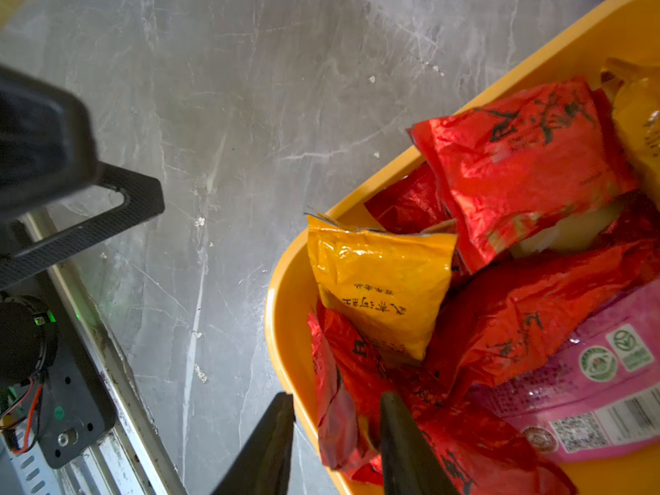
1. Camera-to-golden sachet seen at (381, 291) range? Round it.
About 4 inches.
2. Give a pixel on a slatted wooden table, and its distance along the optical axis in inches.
Can't see any slatted wooden table.
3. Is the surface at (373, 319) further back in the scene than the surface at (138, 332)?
No.
